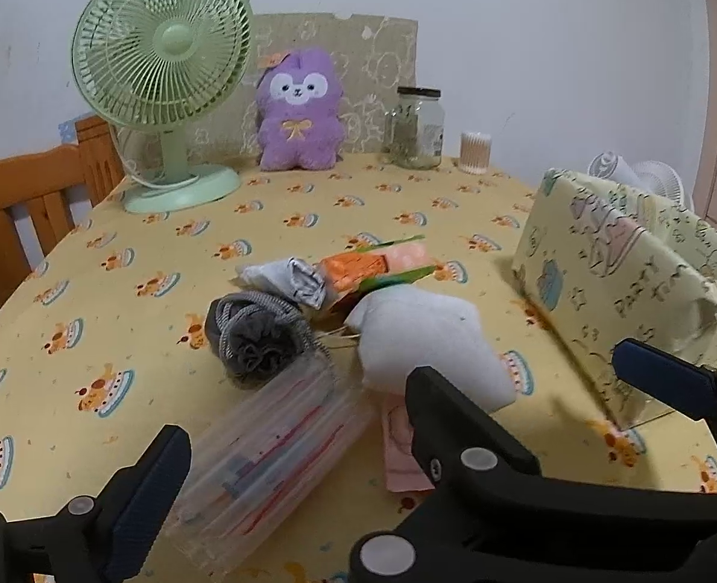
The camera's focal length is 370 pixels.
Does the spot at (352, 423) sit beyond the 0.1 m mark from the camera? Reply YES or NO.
YES
